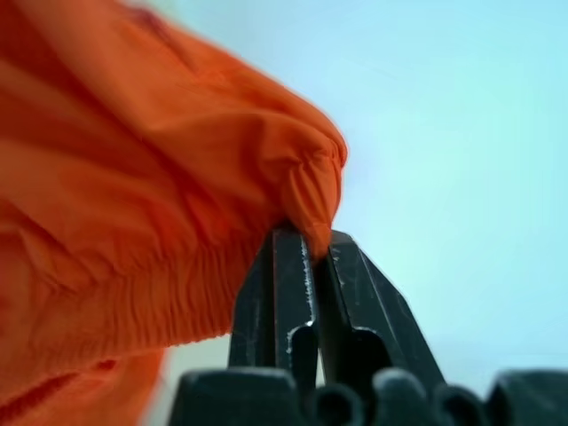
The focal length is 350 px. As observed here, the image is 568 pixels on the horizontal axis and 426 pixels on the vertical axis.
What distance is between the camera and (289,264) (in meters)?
0.070

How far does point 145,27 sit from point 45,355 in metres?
0.110

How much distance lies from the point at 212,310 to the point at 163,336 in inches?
0.70

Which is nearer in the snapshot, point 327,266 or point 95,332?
point 327,266

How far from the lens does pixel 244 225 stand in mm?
100

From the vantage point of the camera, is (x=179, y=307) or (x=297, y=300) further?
(x=179, y=307)

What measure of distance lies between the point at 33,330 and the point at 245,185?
0.085 meters

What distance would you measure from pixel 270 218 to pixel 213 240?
0.86 inches

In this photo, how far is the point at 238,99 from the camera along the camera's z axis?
0.336 feet

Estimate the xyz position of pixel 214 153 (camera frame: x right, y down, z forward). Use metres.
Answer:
(-0.018, -0.016, 0.095)

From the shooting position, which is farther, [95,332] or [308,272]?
[95,332]

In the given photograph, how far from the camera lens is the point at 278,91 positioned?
100mm

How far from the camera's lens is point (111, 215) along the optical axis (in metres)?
0.107

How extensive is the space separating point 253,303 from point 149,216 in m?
0.057

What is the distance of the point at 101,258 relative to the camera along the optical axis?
10.9 cm

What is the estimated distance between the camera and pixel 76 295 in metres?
0.111

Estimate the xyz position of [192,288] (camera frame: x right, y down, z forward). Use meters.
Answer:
(-0.026, 0.023, 0.104)

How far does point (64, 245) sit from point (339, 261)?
8.9cm

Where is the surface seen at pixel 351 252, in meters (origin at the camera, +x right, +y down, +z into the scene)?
(0.015, 0.008, 0.074)

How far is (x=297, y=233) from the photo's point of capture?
0.254 feet

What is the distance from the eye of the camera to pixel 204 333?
101 mm
